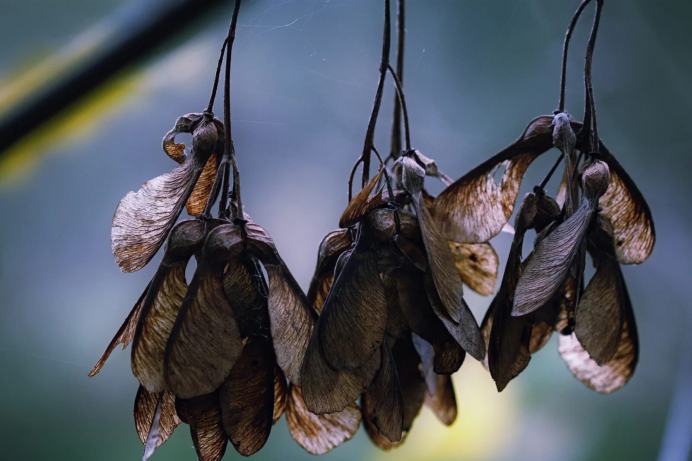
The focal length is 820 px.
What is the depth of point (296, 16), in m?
0.25
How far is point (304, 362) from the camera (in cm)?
15.3
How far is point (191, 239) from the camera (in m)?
0.16
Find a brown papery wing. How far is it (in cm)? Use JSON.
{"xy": [159, 205], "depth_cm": 16.9}
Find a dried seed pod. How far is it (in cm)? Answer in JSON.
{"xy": [500, 308], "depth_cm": 16.6}
